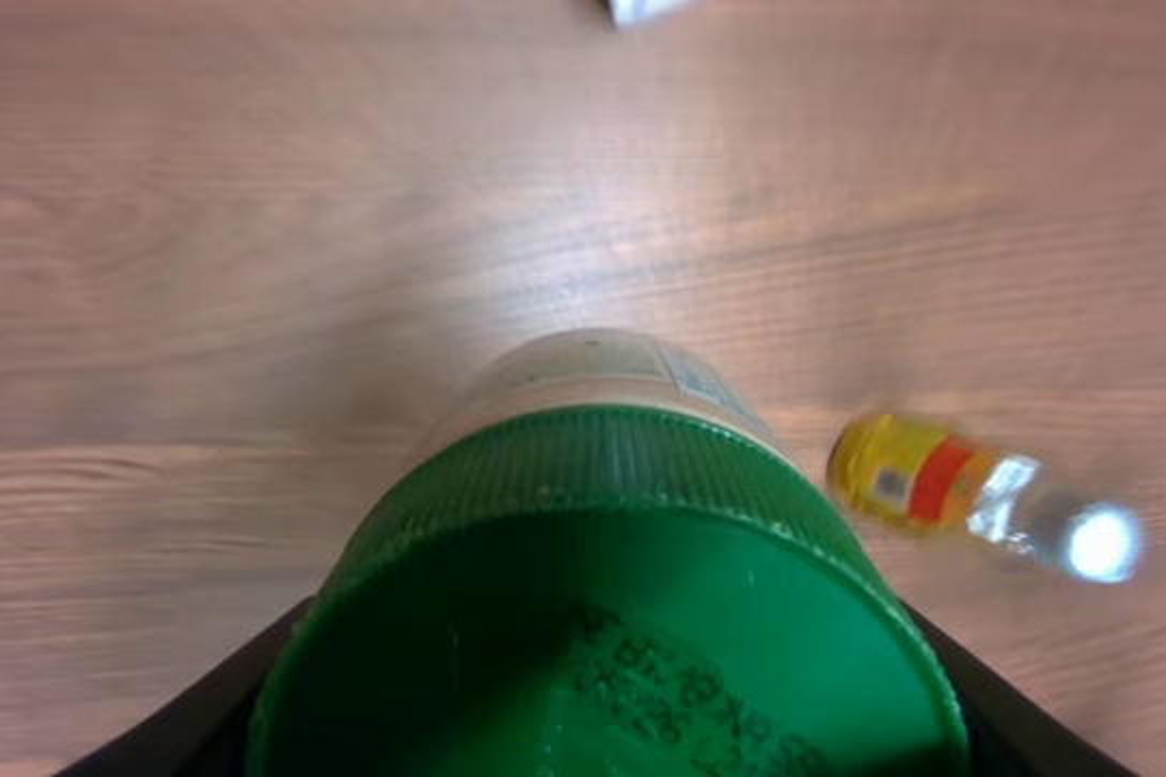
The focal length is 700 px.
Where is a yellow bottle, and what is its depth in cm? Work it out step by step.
Pixel: (918, 475)
Endpoints: (975, 535), (1003, 451)
Size in pixels = √((1003 − 975)² + (535 − 451)²) = 89 px
Real size ≈ 4.0 cm
Depth = focal length × real size / size in pixels = 700 × 4.0 / 89 = 31.5 cm
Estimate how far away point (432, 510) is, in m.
0.06
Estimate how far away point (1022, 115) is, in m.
0.43
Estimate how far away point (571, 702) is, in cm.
6.3
